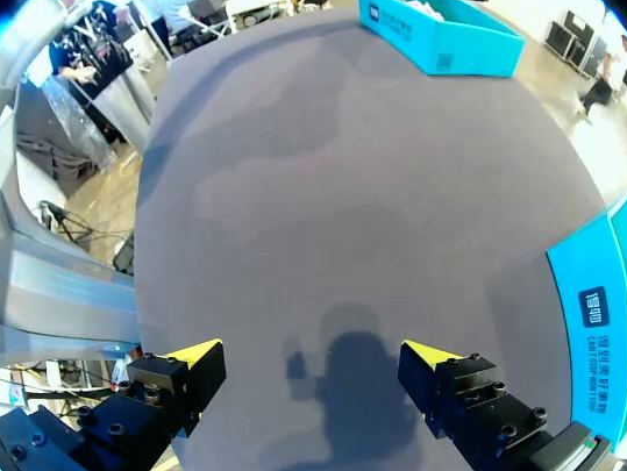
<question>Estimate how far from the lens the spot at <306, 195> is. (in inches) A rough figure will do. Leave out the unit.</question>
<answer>13</answer>
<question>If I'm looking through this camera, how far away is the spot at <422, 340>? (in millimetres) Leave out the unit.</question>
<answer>245</answer>
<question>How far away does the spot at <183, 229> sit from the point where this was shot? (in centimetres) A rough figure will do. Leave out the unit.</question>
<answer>35</answer>
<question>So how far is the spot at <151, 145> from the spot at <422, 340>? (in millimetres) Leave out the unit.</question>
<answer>634</answer>
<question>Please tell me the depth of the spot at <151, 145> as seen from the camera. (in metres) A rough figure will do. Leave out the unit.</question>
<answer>0.45</answer>
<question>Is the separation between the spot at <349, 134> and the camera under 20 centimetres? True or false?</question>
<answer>False</answer>
